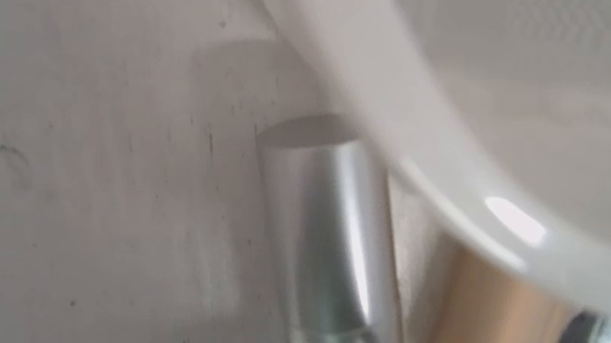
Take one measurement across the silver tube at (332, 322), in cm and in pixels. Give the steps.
Real size ≈ 2.1 cm
Edges: (288, 329), (399, 313)
Apparent size = sqrt((399 - 288)^2 + (329 - 313)^2) = 112 px
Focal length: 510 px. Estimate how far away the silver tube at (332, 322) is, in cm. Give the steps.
Depth = focal length * real size / apparent size = 510 * 2.1 / 112 = 9.6 cm
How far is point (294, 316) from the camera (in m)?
0.096
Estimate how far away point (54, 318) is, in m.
0.102
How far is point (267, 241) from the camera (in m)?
0.109
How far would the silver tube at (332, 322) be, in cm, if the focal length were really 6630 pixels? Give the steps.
Depth = focal length * real size / apparent size = 6630 * 2.1 / 112 = 124.3 cm
